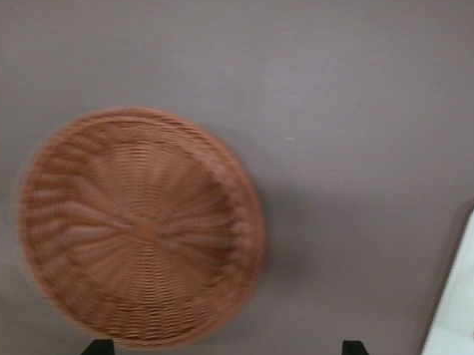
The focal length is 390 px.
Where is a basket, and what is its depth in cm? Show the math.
Location: (139, 228)
Edges: (23, 178), (258, 276)
Size in the image = sqrt((258 - 23)^2 + (276 - 178)^2) = 255 px
Actual size: about 29.2 cm
Depth = focal length * actual size / size in the image = 390 * 29.2 / 255 = 44.7 cm
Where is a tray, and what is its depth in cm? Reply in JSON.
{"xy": [467, 327], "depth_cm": 51.9}
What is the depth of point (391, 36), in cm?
44.3
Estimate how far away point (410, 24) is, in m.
0.440
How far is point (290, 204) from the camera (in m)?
0.489
